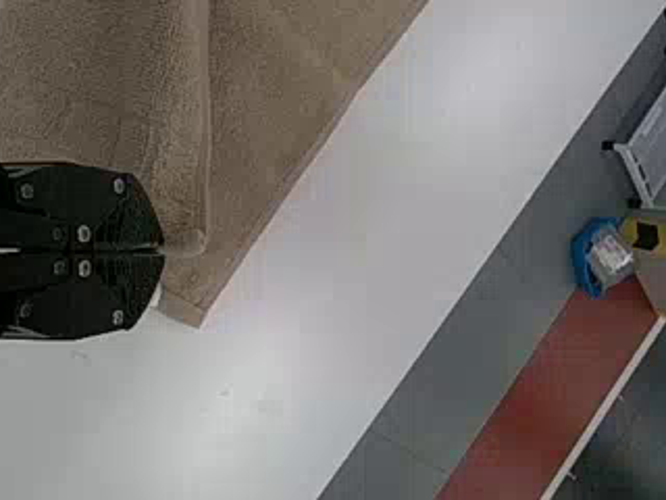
I'd like to know how much farther point (604, 107) is than point (238, 21) from where the camera is. (in meters) about 1.560 metres
Is the towel seen at (96, 94) more than 0.18 metres from where the picture was taken? (yes/no) yes
Estimate the distance between the camera and point (240, 294). (in meters) about 0.339 metres
For my depth test, please say which of point (444, 232) and point (525, 317) is the farther object. point (525, 317)
